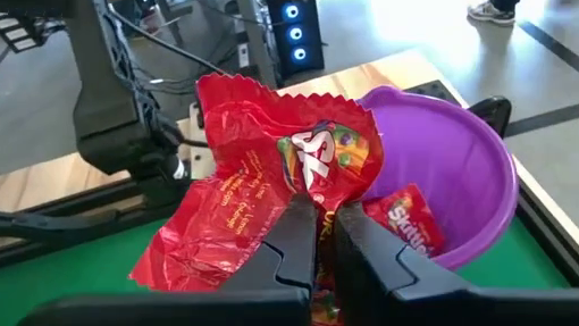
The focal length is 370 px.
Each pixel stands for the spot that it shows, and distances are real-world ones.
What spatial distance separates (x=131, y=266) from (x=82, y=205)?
128 mm

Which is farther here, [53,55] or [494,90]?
[53,55]

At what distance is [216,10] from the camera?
2.487 meters

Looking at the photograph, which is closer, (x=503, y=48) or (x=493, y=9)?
(x=503, y=48)

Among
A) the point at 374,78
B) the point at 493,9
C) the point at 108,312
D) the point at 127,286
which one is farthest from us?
the point at 493,9

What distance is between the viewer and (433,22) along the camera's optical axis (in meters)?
2.133

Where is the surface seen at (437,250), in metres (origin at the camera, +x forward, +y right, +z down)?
(0.320, 0.129, 0.076)

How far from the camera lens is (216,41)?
2.270 metres

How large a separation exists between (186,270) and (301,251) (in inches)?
1.98

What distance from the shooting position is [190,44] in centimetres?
230.9

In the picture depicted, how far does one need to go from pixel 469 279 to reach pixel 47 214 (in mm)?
510

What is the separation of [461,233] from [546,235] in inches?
3.55

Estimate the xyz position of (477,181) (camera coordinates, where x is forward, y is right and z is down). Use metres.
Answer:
(0.286, 0.148, 0.014)

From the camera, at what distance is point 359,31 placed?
2.220m

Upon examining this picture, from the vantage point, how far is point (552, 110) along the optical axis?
4.917ft

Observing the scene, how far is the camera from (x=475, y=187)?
29.1 centimetres

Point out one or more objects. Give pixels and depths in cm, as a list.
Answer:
- red candy packet [275,185]: 11.7 cm

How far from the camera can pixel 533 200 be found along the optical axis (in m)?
0.354
